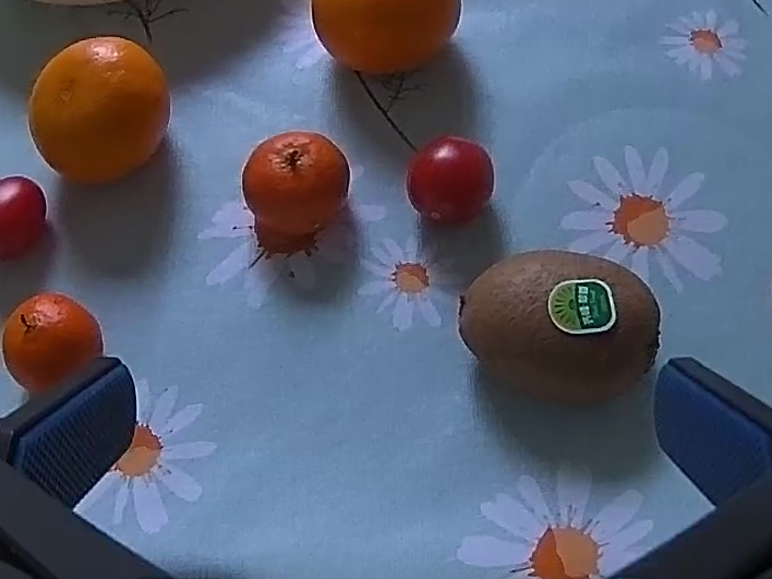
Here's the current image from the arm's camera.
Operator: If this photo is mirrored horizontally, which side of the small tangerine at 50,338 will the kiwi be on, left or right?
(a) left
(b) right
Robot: a
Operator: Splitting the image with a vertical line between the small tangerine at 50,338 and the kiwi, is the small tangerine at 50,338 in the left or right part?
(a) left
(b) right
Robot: a
